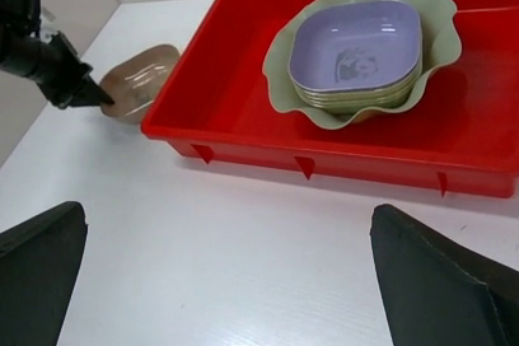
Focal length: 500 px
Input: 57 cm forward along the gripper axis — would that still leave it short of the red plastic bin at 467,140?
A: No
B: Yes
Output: A
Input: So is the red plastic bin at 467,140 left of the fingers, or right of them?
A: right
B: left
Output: A
